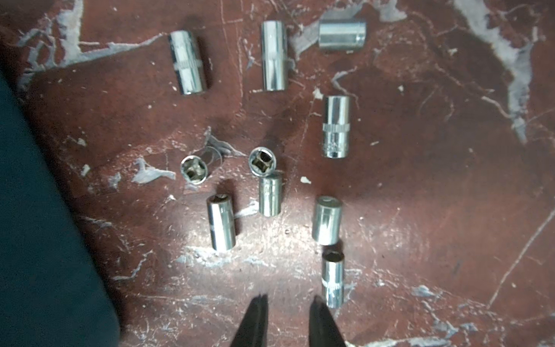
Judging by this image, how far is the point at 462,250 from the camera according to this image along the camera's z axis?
130 millimetres

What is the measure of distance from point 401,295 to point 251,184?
101 millimetres

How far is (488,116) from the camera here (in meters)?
0.111

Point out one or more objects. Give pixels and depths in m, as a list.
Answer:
- nearby socket [331,279]: 0.135 m

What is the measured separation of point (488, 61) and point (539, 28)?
0.068ft

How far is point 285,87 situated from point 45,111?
0.134 meters

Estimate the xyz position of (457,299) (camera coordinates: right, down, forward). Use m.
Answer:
(0.098, 0.063, 0.139)

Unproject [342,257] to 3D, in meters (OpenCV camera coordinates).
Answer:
(0.035, 0.040, 0.135)

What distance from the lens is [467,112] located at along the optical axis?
0.112m

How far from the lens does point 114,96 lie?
0.135 m

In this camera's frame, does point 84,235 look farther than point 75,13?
Yes

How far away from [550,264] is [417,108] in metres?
0.101

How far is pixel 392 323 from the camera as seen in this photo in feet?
0.490

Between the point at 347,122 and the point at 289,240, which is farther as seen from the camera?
the point at 289,240

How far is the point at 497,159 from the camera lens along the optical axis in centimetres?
11.5

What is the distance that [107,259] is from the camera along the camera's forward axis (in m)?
0.167

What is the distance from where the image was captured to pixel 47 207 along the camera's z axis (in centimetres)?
13.8
